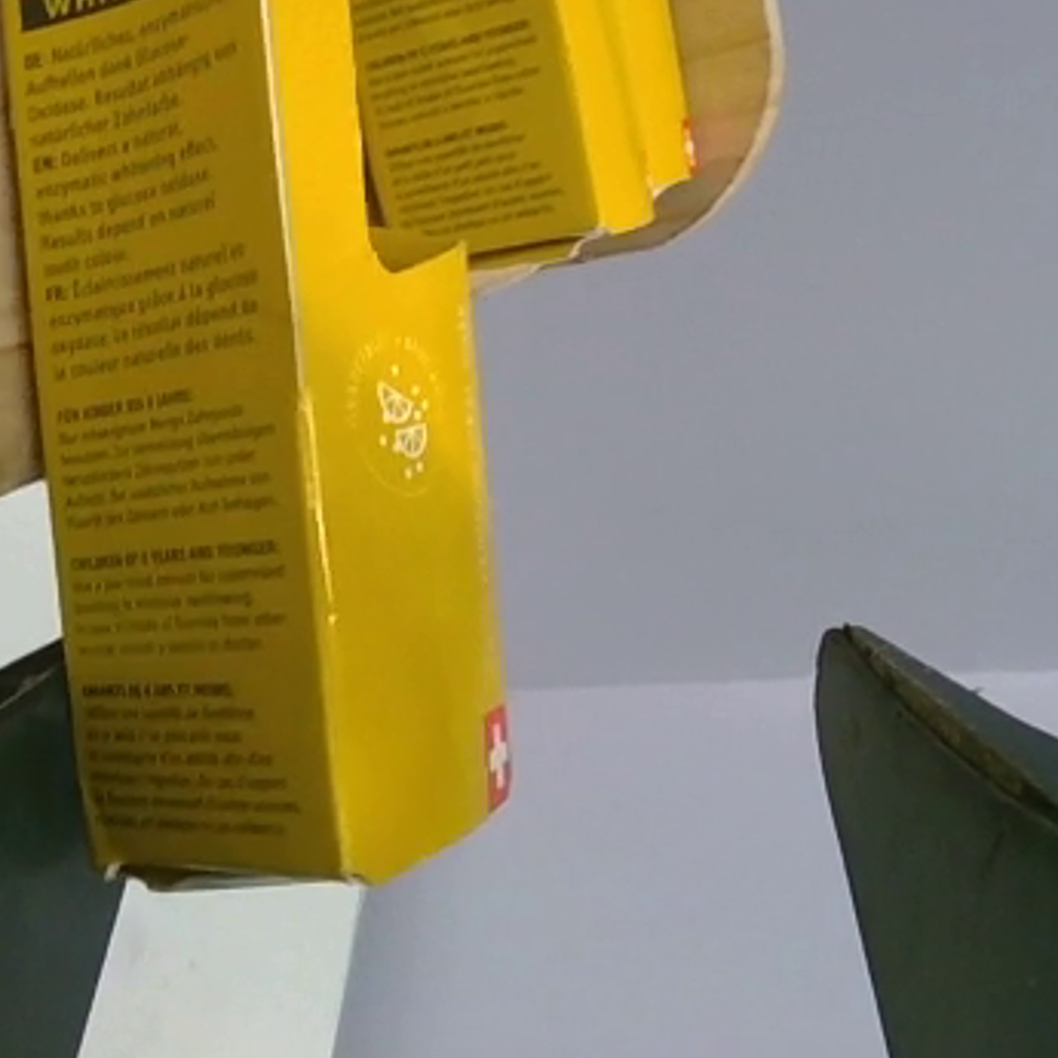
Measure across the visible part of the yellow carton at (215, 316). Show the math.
Real size ≈ 4.3 cm
Opposite edges: (35, 334), (468, 293)
Apparent size = √((468 − 35)² + (334 − 293)²) = 435 px
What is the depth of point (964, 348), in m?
0.672
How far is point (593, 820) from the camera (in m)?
0.962
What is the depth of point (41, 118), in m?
0.115
